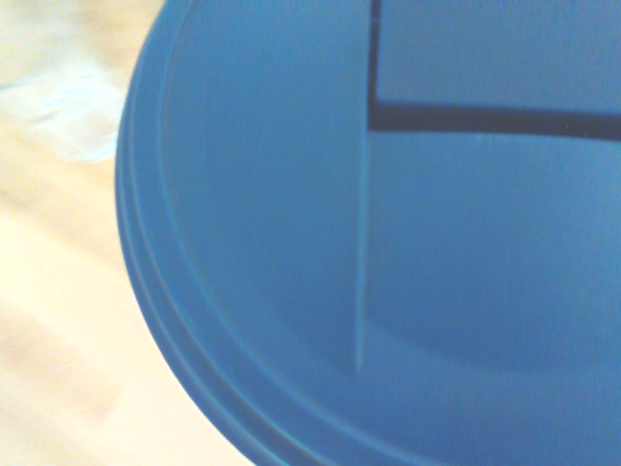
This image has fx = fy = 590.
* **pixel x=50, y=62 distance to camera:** 48.0 centimetres
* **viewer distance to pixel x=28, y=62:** 48.1 centimetres
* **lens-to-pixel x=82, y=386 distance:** 42.2 centimetres
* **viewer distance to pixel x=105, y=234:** 45.3 centimetres
